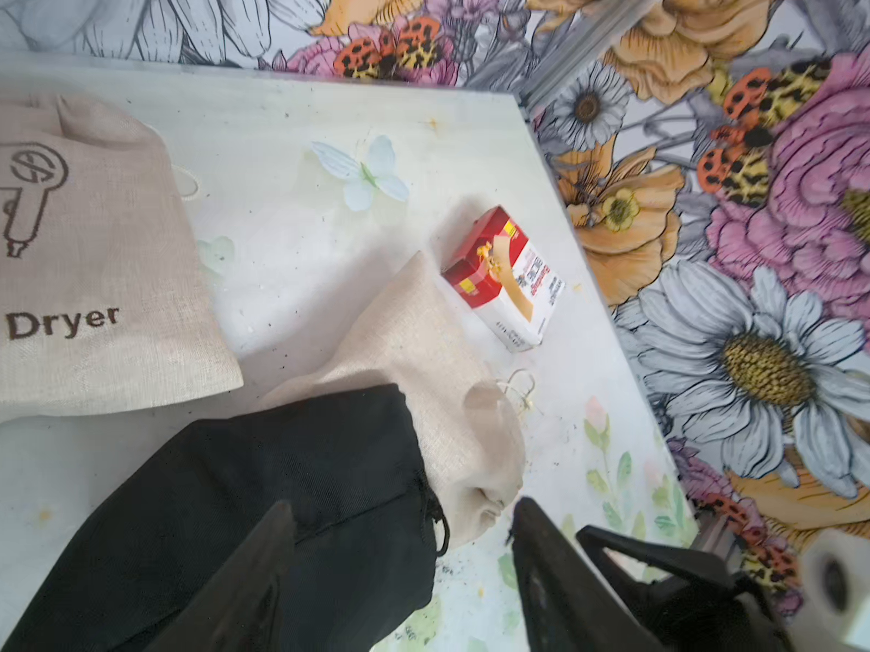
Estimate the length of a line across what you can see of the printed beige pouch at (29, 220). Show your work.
True span: about 18.4 cm
Edges: (3, 94), (69, 415)
Span in the image = sqrt((69 - 3)^2 + (415 - 94)^2) = 328 px
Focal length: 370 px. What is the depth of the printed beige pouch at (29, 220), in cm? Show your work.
Depth = focal length * true span / span in the image = 370 * 18.4 / 328 = 20.8 cm
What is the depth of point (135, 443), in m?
0.256
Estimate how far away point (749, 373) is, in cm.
53.1
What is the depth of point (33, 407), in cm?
19.5
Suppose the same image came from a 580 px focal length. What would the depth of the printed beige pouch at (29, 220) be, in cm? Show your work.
Depth = focal length * true span / span in the image = 580 * 18.4 / 328 = 32.5 cm
